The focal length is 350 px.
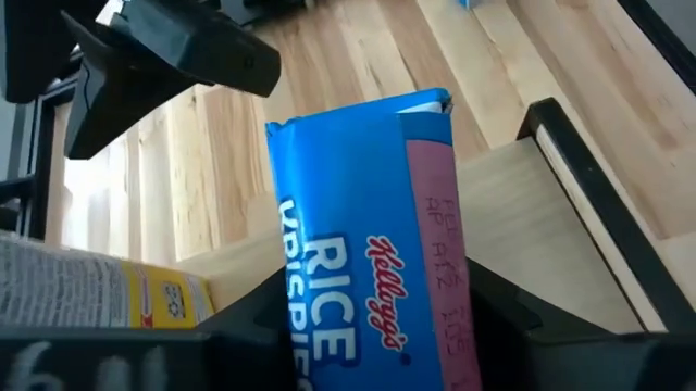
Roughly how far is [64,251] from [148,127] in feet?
1.250

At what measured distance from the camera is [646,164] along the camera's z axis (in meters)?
0.308

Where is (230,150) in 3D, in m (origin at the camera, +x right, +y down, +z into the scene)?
(-0.144, -0.057, 0.420)

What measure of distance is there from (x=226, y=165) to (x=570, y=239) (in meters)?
0.355

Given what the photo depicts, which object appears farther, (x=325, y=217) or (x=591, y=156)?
(x=591, y=156)

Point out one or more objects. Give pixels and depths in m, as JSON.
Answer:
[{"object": "shelf", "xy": [522, 217], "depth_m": 0.178}]

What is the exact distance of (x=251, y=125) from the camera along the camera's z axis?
42.3cm

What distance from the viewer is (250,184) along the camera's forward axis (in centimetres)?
39.7

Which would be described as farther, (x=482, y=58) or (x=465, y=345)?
(x=482, y=58)

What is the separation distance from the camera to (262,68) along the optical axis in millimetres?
147

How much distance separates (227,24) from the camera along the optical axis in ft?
0.414

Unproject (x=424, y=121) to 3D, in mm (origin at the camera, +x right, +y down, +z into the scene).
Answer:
(14, -14, 64)

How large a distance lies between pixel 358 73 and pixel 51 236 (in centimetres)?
43.6

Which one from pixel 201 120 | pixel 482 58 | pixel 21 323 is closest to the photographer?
pixel 21 323

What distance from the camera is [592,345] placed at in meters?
0.044

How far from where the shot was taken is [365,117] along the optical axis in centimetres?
6.4

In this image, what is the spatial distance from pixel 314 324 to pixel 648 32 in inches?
17.91

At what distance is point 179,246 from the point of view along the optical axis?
1.290 feet
